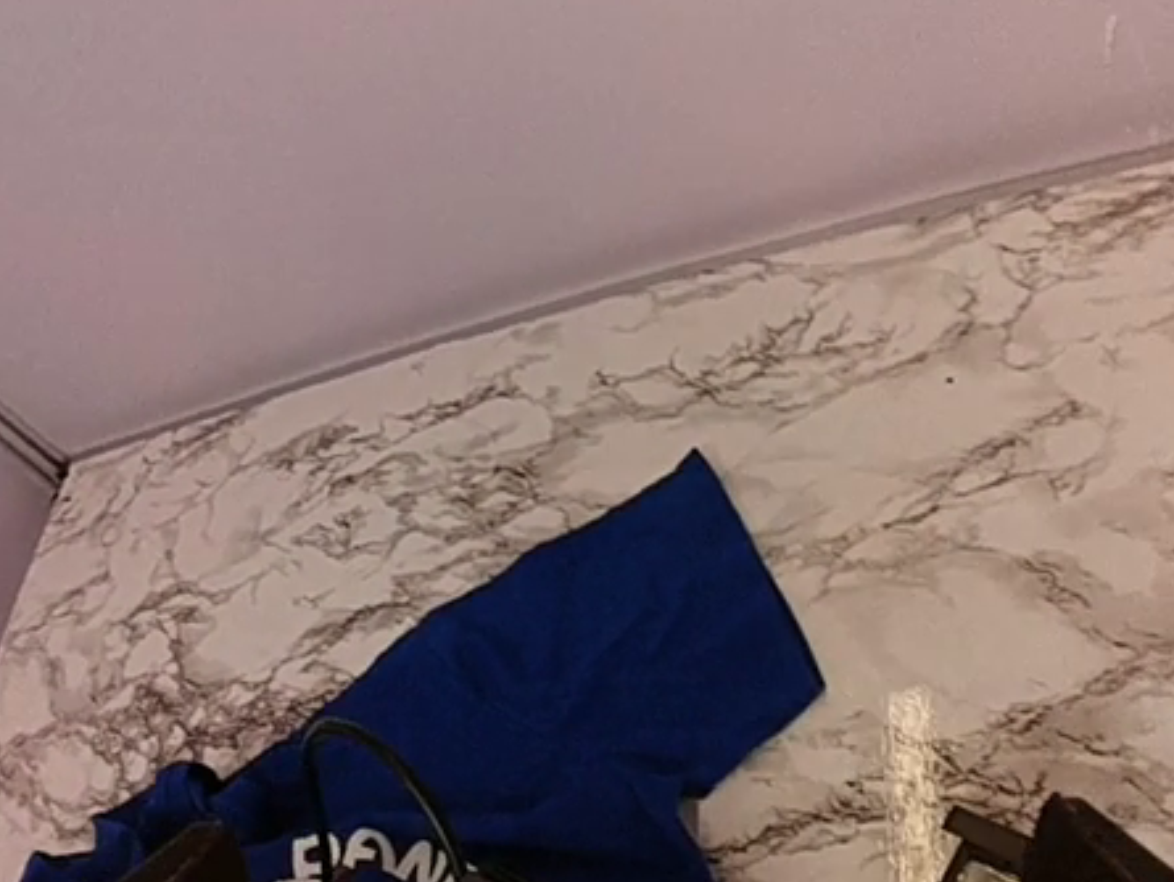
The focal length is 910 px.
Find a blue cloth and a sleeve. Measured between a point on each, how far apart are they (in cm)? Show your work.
Blue cloth: at (597, 685), depth ≈ 45.8 cm
Sleeve: at (645, 637), depth ≈ 46.6 cm
Offset across the image ≈ 3.4 cm
Depth offset = 46.6 − 45.8 = 0.8 cm
Straight-line distance = √(offset across the image² + depth offset²) = √(3.4² + 0.8²) = 3.5 cm
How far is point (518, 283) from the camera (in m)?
0.69
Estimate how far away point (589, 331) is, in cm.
63.8
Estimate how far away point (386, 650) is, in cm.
52.7
